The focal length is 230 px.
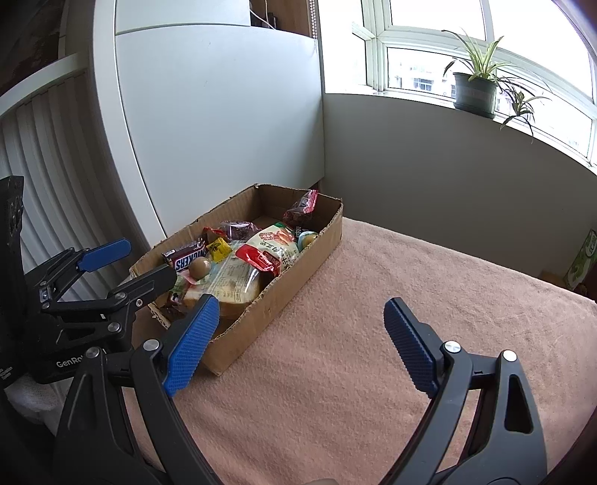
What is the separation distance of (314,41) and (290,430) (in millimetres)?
863

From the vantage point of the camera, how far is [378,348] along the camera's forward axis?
19.9 cm

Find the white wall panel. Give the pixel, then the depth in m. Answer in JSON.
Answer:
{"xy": [224, 112], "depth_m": 0.395}

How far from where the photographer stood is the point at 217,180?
1.445 ft

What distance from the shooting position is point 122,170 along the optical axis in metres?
0.257

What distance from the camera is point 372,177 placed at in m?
0.732

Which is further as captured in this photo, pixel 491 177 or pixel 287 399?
pixel 491 177

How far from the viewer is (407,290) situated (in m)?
0.251

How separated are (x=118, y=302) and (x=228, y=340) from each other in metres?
0.097

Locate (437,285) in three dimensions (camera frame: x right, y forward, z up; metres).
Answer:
(0.174, 0.248, -0.063)

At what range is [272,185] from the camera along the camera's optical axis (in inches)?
14.27

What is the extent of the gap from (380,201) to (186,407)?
0.778 meters

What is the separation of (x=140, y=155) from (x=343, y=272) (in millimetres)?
351

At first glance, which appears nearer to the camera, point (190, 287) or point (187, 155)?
point (190, 287)

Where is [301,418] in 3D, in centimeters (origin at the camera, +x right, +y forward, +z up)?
(0.2, 14.8, -15.4)

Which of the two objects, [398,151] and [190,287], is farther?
[398,151]

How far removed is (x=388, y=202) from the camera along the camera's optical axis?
74.6 centimetres

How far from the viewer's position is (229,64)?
13.79 inches
